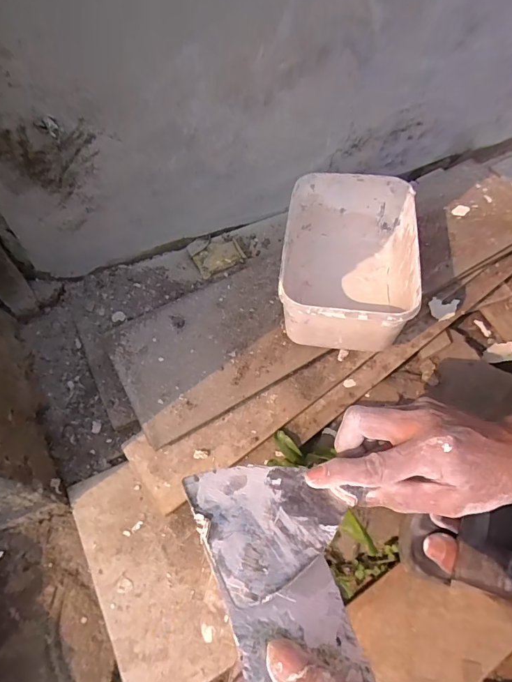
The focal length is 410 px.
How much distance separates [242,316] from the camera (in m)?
0.485

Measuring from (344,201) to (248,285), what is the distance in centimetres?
15.5

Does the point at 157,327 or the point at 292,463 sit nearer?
the point at 292,463

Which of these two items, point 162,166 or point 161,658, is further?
point 162,166

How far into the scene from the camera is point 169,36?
0.363 metres

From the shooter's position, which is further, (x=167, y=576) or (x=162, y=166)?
(x=162, y=166)

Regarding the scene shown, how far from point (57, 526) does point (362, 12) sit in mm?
634

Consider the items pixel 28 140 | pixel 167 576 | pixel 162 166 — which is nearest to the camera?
pixel 28 140

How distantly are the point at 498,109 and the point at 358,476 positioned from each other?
61.6 centimetres

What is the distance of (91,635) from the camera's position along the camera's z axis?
398 mm

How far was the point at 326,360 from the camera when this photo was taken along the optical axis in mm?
480

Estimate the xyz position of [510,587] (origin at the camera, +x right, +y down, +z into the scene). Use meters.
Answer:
(0.248, 0.241, 0.398)

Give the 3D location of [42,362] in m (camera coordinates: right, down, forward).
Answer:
(-0.264, 0.027, 0.500)

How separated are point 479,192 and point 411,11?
0.244 metres

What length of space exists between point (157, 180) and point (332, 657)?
0.469 meters

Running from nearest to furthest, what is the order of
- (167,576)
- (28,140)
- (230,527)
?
(230,527) → (28,140) → (167,576)

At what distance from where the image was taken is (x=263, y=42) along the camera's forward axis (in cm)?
40.7

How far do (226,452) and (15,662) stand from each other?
0.897 feet

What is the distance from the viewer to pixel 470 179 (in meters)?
0.588

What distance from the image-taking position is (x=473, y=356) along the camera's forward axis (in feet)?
1.701

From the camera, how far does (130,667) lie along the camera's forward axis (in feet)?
1.264

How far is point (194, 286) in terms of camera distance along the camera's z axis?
540mm

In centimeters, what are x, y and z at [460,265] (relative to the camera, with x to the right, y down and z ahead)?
(25.3, -9.4, 50.7)
